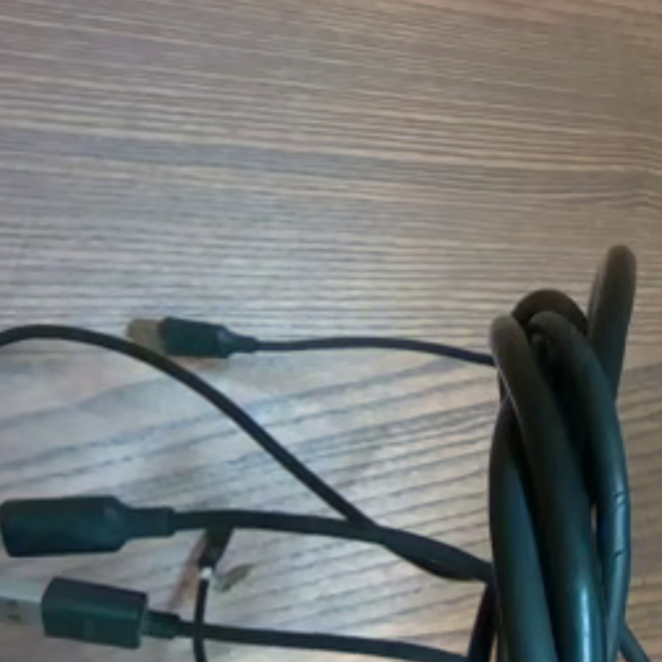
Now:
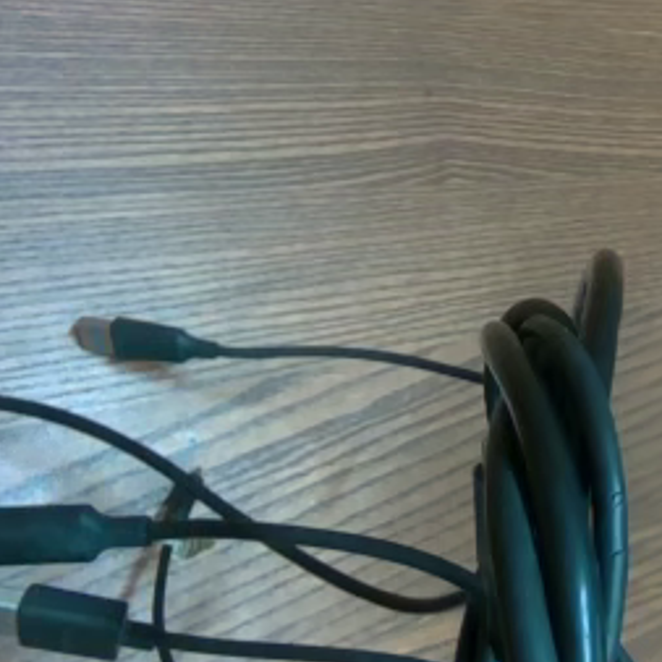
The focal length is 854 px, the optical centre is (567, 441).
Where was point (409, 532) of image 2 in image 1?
hidden
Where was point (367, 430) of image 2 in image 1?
hidden
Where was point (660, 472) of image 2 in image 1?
out of view
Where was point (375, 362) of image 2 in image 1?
hidden
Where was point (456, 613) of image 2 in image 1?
hidden
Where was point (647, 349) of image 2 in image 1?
out of view
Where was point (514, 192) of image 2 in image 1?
out of view
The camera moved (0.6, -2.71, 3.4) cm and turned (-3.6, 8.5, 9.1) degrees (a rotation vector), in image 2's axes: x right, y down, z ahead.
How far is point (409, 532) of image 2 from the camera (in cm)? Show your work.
Match in image 1: hidden, so can't triangulate
Depth: about 38.1 cm
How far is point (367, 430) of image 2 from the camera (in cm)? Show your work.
Match in image 1: hidden, so can't triangulate
Depth: about 37.9 cm
